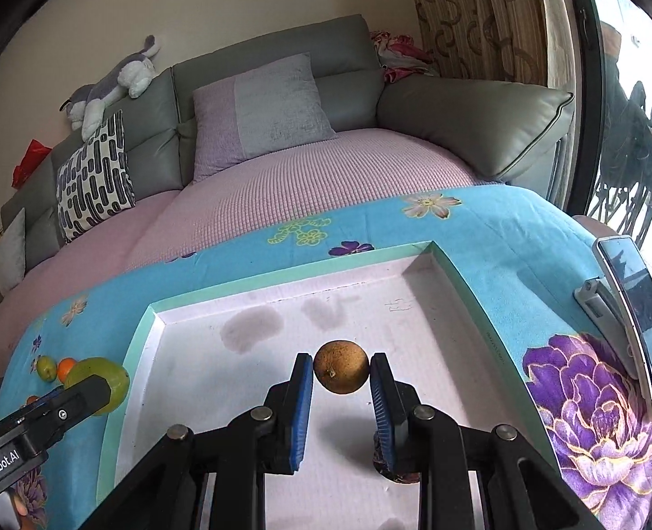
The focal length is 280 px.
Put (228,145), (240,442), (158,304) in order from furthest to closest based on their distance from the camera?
1. (228,145)
2. (158,304)
3. (240,442)

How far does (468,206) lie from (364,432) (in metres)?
0.30

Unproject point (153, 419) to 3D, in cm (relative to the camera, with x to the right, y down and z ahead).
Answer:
(-14.6, 12.3, 17.0)

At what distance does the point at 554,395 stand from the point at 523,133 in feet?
1.48

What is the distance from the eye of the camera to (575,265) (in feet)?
0.66

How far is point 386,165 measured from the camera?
1.520 ft

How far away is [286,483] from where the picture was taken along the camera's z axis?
0.12m

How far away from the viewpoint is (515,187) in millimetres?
357

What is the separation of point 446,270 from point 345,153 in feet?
1.35

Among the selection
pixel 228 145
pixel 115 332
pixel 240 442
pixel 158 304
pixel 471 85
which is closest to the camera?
pixel 240 442

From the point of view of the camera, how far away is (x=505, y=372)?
5.29 inches

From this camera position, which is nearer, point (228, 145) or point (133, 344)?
point (133, 344)

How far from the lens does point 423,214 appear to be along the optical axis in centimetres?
32.0

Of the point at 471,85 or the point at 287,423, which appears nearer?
the point at 287,423

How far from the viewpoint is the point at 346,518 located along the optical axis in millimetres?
103

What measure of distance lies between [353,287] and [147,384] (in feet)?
0.71

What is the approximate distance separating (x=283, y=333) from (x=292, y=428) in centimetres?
15.3

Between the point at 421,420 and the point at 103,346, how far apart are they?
1.205 ft

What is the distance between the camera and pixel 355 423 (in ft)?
0.49

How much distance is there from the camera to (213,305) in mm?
248

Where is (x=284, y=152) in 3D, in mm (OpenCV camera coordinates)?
(-105, -280, 644)

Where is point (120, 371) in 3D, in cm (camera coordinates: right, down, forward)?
(-12.0, 5.7, 11.8)

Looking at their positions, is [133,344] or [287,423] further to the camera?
[133,344]
